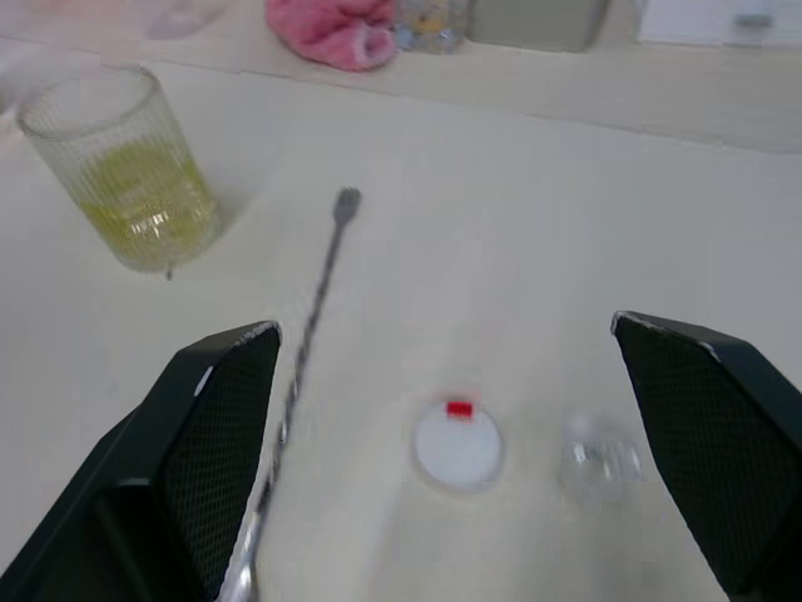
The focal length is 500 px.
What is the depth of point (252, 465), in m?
0.084
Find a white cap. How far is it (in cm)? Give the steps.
Pixel: (459, 445)
Edge pixels: (412, 445), (503, 445)
Size in the image = 503 - 412 = 91 px
Physical size ≈ 3.9 cm
Distance = focal length · physical size / size in the image = 500 · 3.9 / 91 = 21.4 cm
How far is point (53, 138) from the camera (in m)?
0.232
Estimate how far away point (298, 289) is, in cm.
28.0
